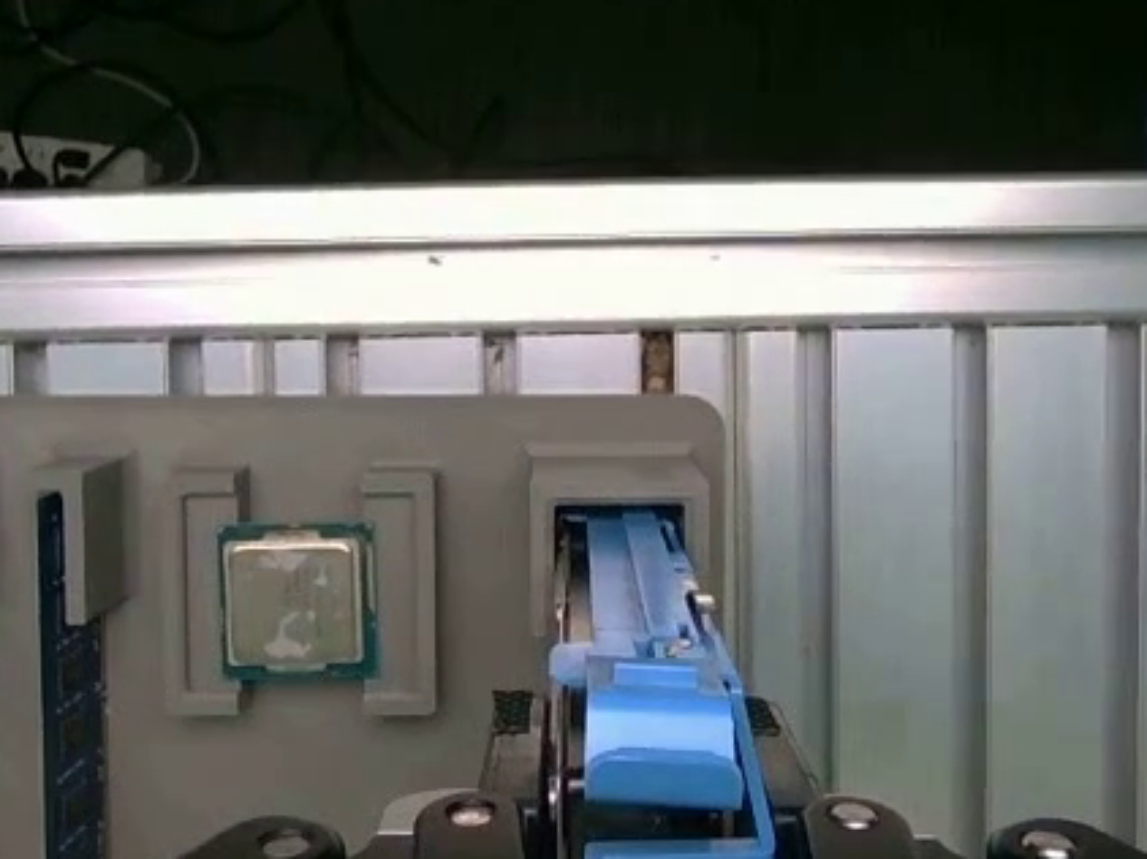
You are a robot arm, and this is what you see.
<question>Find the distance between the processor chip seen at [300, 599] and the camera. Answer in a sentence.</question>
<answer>In this image, the depth of the processor chip seen at [300, 599] is roughly 25.3 centimetres.</answer>
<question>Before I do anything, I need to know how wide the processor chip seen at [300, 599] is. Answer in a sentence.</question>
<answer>From the image, the width of the processor chip seen at [300, 599] is estimated at 3.7 centimetres.</answer>
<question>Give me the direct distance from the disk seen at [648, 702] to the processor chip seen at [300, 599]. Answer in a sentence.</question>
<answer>The direct distance between the disk seen at [648, 702] and the processor chip seen at [300, 599] works out to 14.6 centimetres.</answer>
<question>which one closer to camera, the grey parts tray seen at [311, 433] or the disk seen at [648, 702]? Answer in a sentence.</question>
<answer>Weighing the grey parts tray seen at [311, 433] against the disk seen at [648, 702] for camera distance, the nearer is the disk.</answer>
